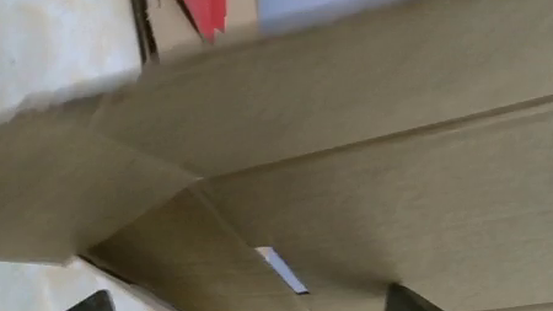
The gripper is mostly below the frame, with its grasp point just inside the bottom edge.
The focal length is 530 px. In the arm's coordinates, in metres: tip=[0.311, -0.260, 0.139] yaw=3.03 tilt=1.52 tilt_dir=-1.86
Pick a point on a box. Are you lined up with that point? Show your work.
Box: at (483, 144)
Where the gripper would land if it went straight down: (252, 298)
Offset right in the picture ≈ -0.047 m, ignoring height (the point only appears right of the landing spot because of the viewpoint)
Offset up in the picture ≈ 0.007 m
Picture right, in the arm's axes = (cos(yaw), sin(yaw)) = (cos(3.03), sin(3.03)) = (-0.994, 0.111)
Picture up, in the arm's axes = (-sin(yaw), cos(yaw)) = (-0.111, -0.994)
Move = offset right × picture right + offset up × picture up = -0.047 × (-0.994, 0.111) + 0.007 × (-0.111, -0.994) = (0.046, -0.012) m
Goal = tip + move = (0.311, -0.260) + (0.046, -0.012) = (0.357, -0.272) m
Length of the move = √(0.046² + (-0.012)²) = 0.048 m
Lined up (within 0.02 m)? 0.048 ≥ 0.02, so no
